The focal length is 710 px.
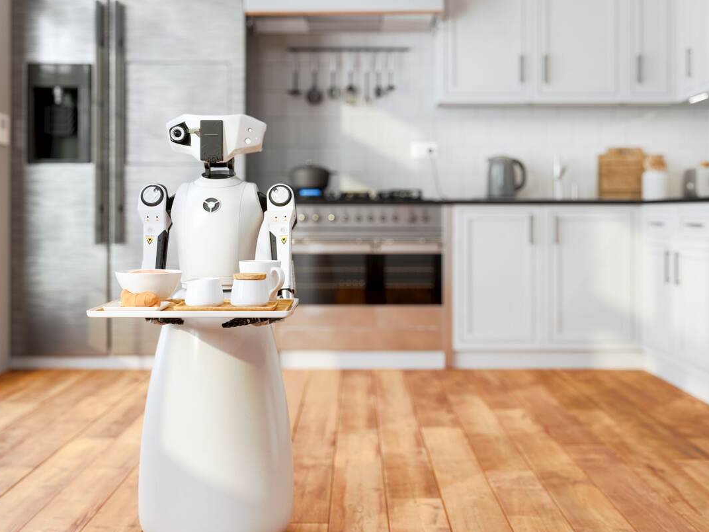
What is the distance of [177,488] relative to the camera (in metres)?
1.73

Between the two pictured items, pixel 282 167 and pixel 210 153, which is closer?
pixel 210 153

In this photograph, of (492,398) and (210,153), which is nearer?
(210,153)

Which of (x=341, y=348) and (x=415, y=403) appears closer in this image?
(x=415, y=403)

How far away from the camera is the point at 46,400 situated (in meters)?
3.32

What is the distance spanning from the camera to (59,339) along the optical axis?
159 inches

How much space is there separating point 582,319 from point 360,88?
204 cm

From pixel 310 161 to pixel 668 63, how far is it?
7.49 ft

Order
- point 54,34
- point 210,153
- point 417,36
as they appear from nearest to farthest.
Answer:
point 210,153, point 54,34, point 417,36

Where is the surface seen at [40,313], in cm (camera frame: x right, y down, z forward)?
(-177, 27, 400)

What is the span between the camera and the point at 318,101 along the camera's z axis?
15.3 feet

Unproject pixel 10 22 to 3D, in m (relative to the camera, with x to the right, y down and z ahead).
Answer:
(-1.90, -1.34, 3.93)

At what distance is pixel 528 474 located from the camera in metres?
2.36

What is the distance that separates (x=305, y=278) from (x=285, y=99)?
1327mm

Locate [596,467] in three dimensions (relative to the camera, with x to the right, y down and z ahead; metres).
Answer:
(0.83, 0.69, 2.42)

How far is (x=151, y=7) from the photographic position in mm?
4014

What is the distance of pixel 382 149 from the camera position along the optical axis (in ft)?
15.4

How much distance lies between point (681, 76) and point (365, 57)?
1.95 metres

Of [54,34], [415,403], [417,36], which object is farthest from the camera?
[417,36]

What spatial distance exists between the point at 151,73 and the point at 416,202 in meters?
1.67

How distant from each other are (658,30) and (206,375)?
377 cm

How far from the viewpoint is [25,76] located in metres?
3.94

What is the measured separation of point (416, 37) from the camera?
15.3ft
